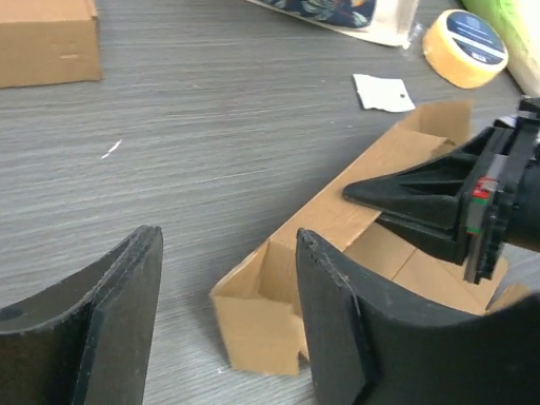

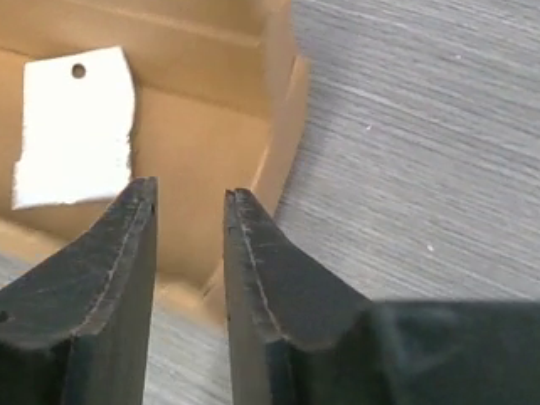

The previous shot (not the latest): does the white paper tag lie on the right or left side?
right
